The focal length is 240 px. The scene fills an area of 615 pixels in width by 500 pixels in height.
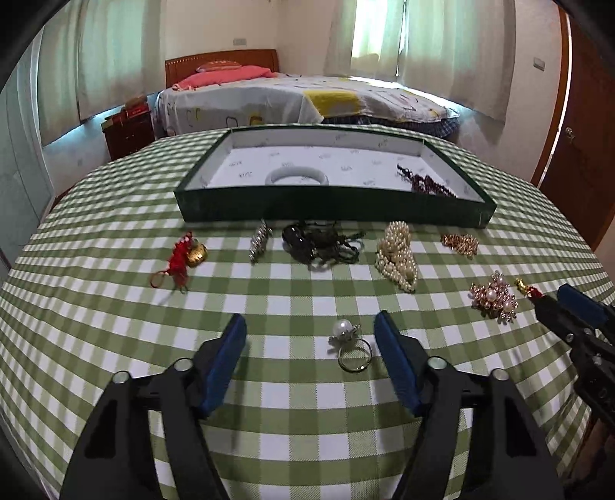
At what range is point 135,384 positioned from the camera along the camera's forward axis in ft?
0.191

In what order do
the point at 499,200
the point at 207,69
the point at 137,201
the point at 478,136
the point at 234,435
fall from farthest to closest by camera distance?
1. the point at 207,69
2. the point at 478,136
3. the point at 499,200
4. the point at 137,201
5. the point at 234,435

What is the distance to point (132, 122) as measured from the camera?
1.287 metres

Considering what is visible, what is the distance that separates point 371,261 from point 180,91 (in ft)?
6.834

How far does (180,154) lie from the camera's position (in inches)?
13.46

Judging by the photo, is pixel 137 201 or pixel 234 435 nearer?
pixel 234 435

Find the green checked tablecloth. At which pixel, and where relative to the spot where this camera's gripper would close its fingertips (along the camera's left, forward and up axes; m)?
(115, 315), offset (0.144, -0.004, -0.009)

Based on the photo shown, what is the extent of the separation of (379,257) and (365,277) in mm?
20

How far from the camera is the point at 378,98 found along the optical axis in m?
0.778

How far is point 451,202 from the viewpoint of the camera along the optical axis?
7.63 inches

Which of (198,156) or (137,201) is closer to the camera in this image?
(137,201)

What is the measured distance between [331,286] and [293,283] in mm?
26

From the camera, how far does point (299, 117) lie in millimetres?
557

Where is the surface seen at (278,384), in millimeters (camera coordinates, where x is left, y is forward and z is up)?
(17, 111, -67)

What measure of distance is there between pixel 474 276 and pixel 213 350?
204 mm

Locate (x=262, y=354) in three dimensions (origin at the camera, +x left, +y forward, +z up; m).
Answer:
(0.027, 0.123, -0.054)

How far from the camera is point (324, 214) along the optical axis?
0.206m

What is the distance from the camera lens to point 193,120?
41.41 inches
